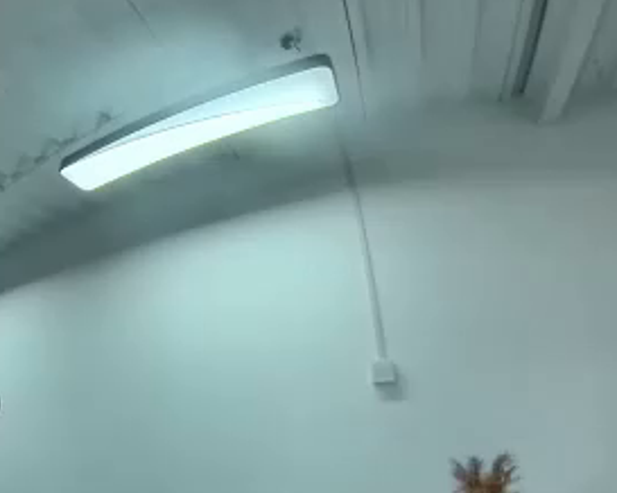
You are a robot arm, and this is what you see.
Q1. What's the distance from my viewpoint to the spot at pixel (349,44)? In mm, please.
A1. 1453

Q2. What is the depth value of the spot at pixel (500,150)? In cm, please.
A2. 160.6

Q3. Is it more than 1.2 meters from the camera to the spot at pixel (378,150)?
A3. Yes

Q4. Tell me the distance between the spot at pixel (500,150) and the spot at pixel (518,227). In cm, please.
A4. 42.0

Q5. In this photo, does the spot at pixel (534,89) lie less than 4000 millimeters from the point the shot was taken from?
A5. Yes

